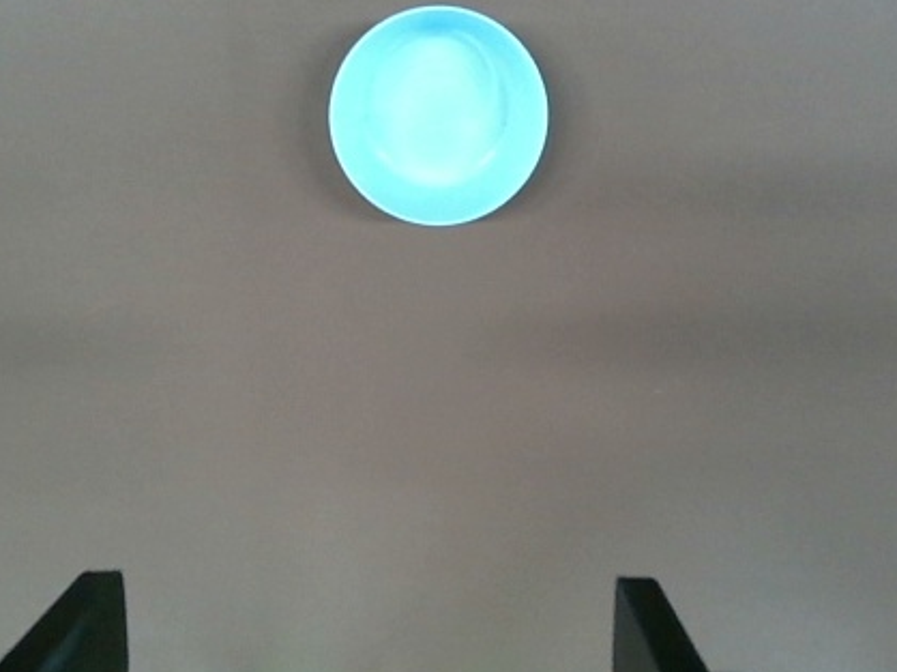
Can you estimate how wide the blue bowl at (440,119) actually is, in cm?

12.3 cm.

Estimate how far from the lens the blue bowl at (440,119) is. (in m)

0.498 m.

